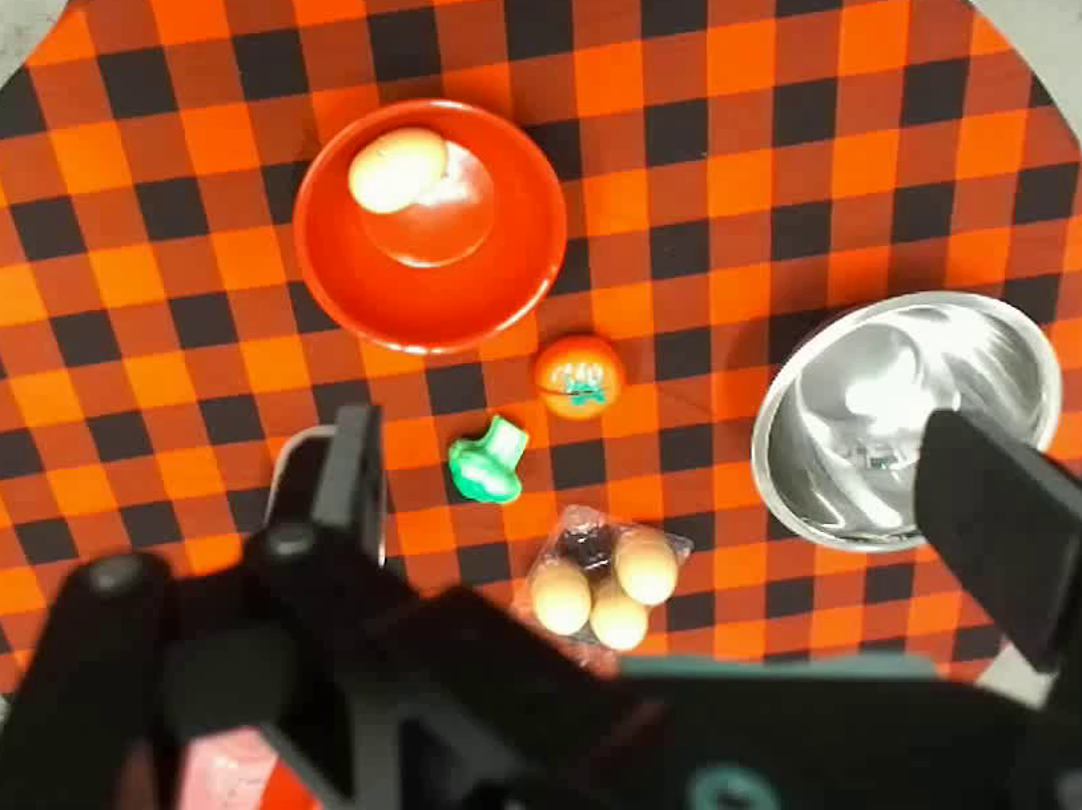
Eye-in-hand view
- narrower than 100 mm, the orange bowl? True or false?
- False
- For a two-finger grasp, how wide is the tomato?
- About 60 mm
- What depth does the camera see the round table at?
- About 647 mm
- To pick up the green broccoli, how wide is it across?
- About 51 mm
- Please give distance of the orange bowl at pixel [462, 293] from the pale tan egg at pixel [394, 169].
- About 108 mm
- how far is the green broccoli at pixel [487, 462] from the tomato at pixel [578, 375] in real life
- About 94 mm
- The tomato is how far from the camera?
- About 655 mm
